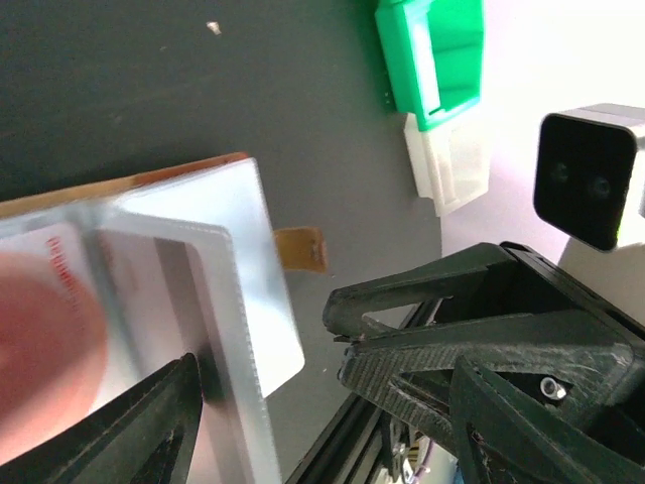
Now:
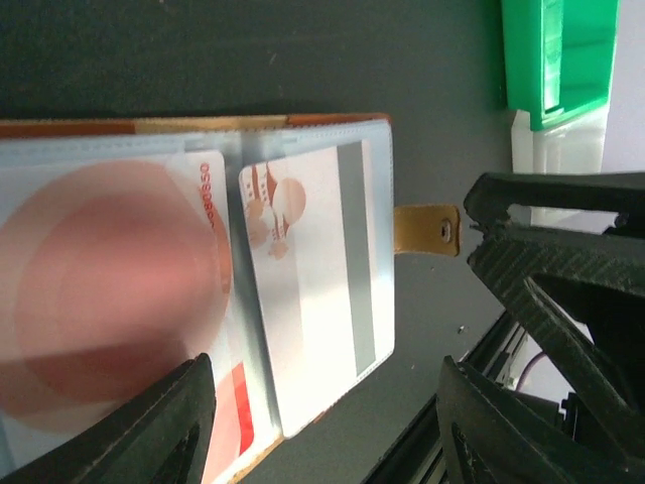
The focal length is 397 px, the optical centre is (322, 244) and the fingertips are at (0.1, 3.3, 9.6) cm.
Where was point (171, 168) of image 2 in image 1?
[12, 250]
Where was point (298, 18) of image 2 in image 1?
[141, 77]
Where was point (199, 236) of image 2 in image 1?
[58, 308]
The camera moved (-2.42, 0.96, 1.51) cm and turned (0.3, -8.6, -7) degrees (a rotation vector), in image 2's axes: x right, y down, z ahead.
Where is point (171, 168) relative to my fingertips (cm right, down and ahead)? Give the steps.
Match in image 1: (12, 250)
Lens distortion: small
Without the rotation = (12, 250) rotated by (-0.3, 8.6, 7) degrees = (100, 221)
Shift in x = 100 − 171 = -71 px
Pixels from centre = 100 − 322 = -222 px
Depth = (focal length × move right − pixels from centre × move ahead) ÷ shift = (397 × (-2.42) − (-222) × 1.51) ÷ (-71) = (-960.74 − (-335.22)) ÷ (-71) = -625.52 ÷ (-71) = 8.8 cm
Right of the camera = (x − centre x) × depth ÷ focal length = (171 − 322) × 8.8 ÷ 397 = -3.3 cm
Down from the camera = (y − centre y) × depth ÷ focal length = (168 − 244) × 8.8 ÷ 397 = -1.7 cm
From the fingertips = (right, down, depth) − fingertips = (-3.3, -1.7, 8.8) − (0.1, 3.3, 9.6) = (-3.4, -5.0, -0.8) cm
Is that point where the fingertips would close? no
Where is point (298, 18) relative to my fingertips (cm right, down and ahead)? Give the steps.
Match in image 1: (141, 77)
Lens distortion: small
Without the rotation = (141, 77) rotated by (-0.3, 8.6, 7) degrees = (229, 72)
Shift in x = 229 − 298 = -69 px
Pixels from centre = 229 − 322 = -93 px
Depth = (focal length × move right − pixels from centre × move ahead) ÷ shift = (397 × (-2.42) − (-93) × 1.51) ÷ (-69) = (-960.74 − (-140.43)) ÷ (-69) = -820.31 ÷ (-69) = 11.9 cm
Right of the camera = (x − centre x) × depth ÷ focal length = (298 − 322) × 11.9 ÷ 397 = -0.7 cm
Down from the camera = (y − centre y) × depth ÷ focal length = (18 − 244) × 11.9 ÷ 397 = -6.8 cm
From the fingertips = (right, down, depth) − fingertips = (-0.7, -6.8, 11.9) − (0.1, 3.3, 9.6) = (-0.8, -10.1, 2.3) cm
Is that point where the fingertips would close? no
